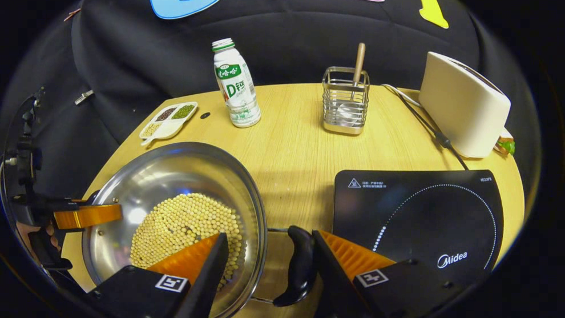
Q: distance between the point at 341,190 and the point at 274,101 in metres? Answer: around 0.328 m
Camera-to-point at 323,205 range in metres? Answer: around 0.221 m
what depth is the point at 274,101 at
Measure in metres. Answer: around 0.430 m
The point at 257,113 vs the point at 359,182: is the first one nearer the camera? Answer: no
